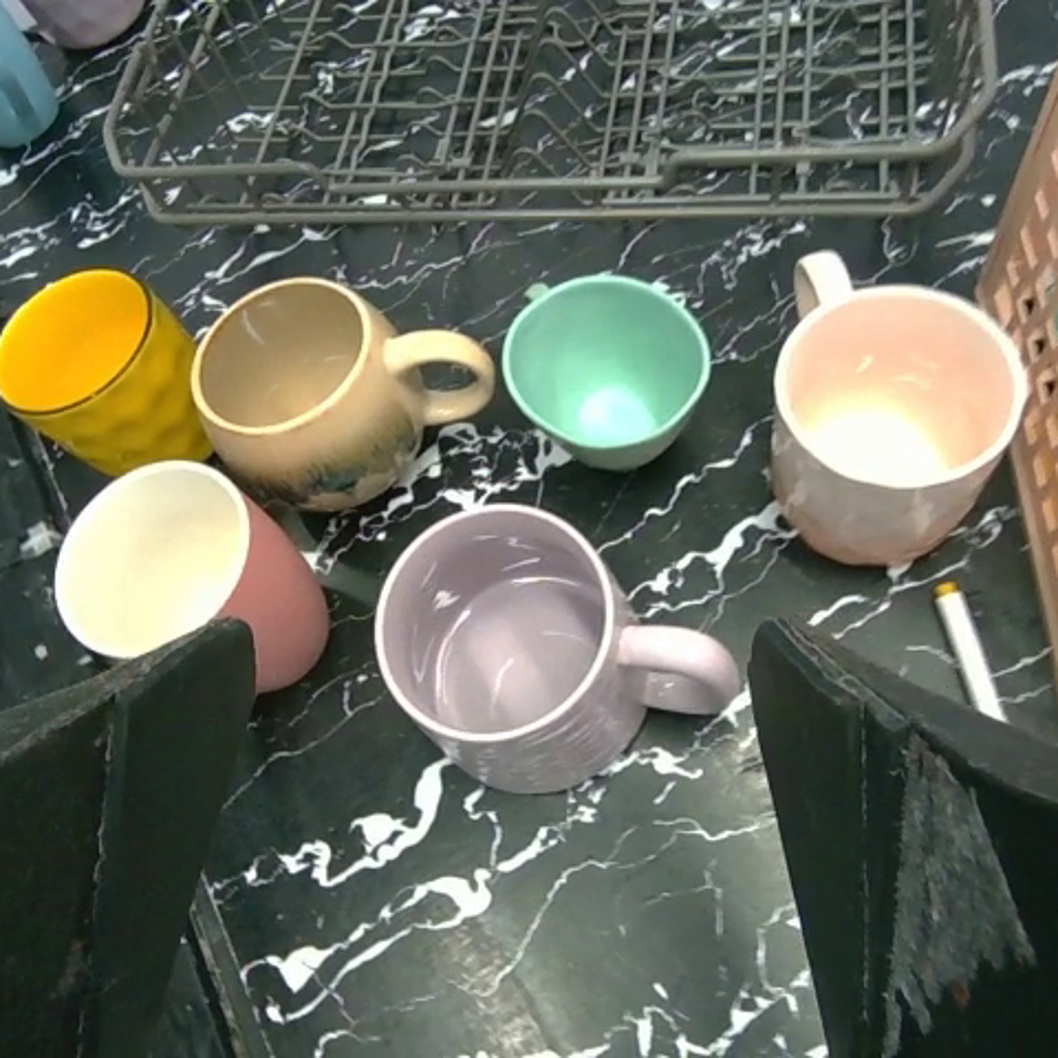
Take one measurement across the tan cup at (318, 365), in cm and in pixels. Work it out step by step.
Actual size ≈ 10.7 cm
Endpoints: (256, 291), (405, 469)
Size in pixels = √((405 − 256)² + (469 − 291)²) = 232 px
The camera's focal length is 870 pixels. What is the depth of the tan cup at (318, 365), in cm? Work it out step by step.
Depth = focal length × actual size / size in pixels = 870 × 10.7 / 232 = 40.1 cm
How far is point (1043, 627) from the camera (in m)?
0.358
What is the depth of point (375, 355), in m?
0.377
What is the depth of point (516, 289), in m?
0.485
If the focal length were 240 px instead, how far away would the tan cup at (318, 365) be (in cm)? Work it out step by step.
Depth = focal length × actual size / size in pixels = 240 × 10.7 / 232 = 11.1 cm
